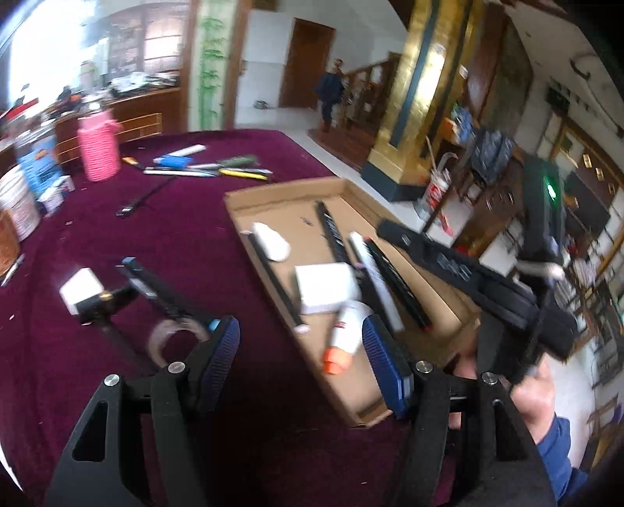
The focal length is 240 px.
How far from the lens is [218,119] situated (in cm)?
115.8

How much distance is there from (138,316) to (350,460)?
0.775 feet

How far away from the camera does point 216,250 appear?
281mm

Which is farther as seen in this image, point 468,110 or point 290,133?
point 290,133

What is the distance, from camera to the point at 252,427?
0.500 feet

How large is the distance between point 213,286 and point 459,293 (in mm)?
290

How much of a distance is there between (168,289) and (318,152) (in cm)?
275.3

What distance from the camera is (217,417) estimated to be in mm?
153

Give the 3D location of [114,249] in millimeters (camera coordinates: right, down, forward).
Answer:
(-242, -9, 247)

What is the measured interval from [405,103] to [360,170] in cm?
90.9

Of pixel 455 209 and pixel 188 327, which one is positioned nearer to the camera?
pixel 188 327

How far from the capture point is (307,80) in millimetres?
3955

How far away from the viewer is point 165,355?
178mm

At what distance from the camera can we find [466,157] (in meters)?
0.600

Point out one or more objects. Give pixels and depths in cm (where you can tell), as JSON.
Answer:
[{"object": "white oblong bar", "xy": [270, 244], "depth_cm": 26.5}, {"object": "pink ribbed jar", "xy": [97, 149]}, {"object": "shallow brown cardboard tray", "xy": [394, 218]}, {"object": "orange cap", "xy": [336, 360], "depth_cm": 19.0}, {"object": "small white cube", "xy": [80, 286]}, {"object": "white rectangular box", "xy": [325, 286], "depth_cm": 22.8}]

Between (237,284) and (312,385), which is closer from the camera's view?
(312,385)

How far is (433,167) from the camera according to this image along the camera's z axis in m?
1.959

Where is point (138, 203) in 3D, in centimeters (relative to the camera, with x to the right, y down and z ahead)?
(-25.5, -8.3, 31.3)
